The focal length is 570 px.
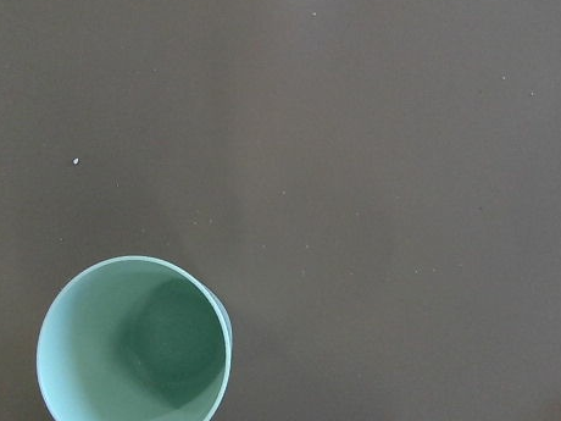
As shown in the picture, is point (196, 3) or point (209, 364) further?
point (196, 3)

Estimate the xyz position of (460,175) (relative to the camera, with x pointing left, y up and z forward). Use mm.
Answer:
(-96, 19, 302)

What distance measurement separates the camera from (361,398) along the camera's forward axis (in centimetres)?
29.0

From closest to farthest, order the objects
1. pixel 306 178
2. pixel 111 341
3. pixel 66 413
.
pixel 66 413
pixel 111 341
pixel 306 178

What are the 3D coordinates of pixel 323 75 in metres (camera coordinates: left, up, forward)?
(-0.024, 0.074, 0.311)

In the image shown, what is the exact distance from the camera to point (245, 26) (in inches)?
12.46

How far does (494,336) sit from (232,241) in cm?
14.6

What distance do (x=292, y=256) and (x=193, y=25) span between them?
13.9 cm

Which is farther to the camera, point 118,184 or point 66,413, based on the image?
point 118,184

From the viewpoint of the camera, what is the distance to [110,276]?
23.7cm

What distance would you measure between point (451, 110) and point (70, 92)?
0.683 feet

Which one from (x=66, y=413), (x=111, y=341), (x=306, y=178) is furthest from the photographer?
(x=306, y=178)

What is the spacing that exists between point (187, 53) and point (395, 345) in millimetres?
194

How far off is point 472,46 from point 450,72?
19 mm

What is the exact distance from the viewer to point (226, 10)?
318mm

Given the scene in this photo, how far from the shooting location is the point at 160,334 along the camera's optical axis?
0.972 feet

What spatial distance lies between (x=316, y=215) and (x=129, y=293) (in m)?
0.10

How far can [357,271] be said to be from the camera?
0.30 meters

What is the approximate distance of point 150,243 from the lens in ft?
1.00

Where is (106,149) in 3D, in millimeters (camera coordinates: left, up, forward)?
(94, 33, 311)

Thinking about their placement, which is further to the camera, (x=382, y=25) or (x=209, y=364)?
(x=382, y=25)

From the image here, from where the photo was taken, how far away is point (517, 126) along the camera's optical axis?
0.999 ft

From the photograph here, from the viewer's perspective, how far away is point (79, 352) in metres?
0.24
